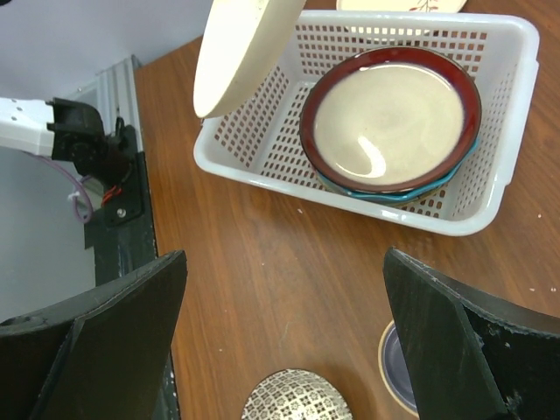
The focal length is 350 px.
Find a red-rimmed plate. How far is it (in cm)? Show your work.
Location: (388, 130)
Edges: (301, 119), (479, 119)
Size in pixels = 479 - 301 = 178 px
Real size ~ 20.0 cm
Depth = focal length * real size / size in pixels = 350 * 20.0 / 178 = 39.3 cm
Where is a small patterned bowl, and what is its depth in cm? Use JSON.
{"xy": [292, 394], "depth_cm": 32.9}
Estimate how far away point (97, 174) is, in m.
0.540
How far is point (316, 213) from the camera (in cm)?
46.7
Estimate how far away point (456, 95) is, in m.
0.388
